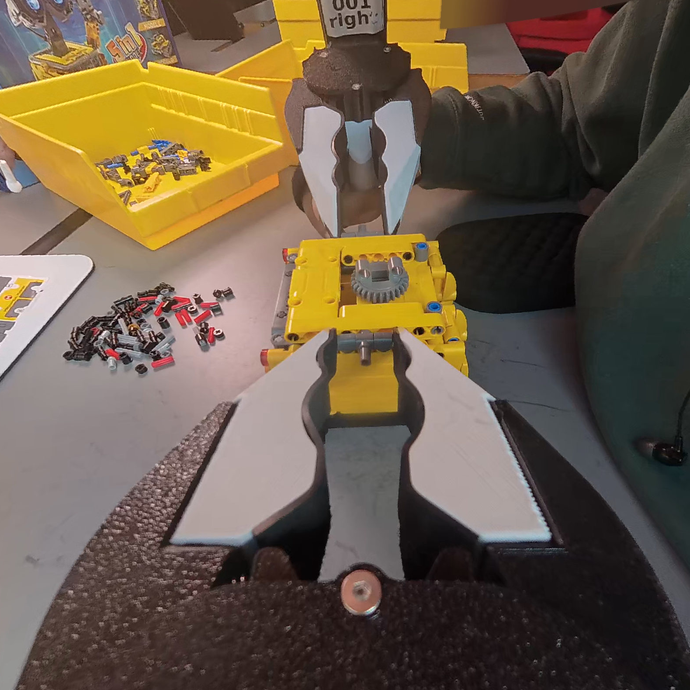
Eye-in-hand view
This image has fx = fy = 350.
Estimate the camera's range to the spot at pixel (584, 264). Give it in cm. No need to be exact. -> Looks like 25 centimeters.
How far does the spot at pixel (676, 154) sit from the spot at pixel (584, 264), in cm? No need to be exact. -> Roughly 8 centimeters.
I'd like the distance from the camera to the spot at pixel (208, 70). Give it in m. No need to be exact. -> Maybe 0.70 meters.
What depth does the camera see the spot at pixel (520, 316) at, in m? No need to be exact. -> Roughly 0.29 meters from the viewpoint.
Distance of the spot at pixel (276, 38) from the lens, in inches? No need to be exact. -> Looks like 34 inches.
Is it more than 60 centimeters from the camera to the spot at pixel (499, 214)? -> No
